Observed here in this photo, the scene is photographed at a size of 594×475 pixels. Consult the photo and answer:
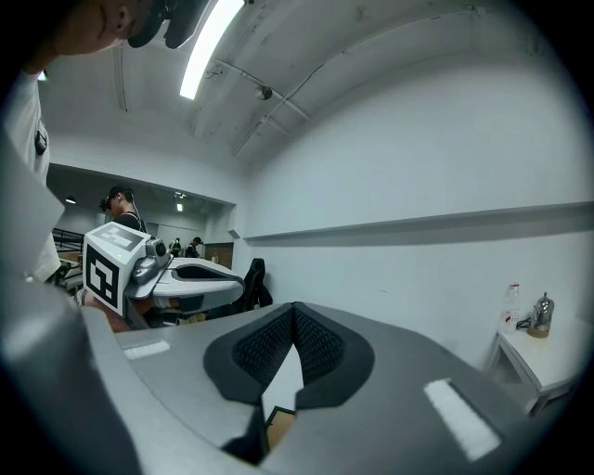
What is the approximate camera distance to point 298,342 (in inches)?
3.72

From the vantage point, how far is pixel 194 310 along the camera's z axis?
4.53 inches

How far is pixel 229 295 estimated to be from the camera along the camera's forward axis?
0.458 feet
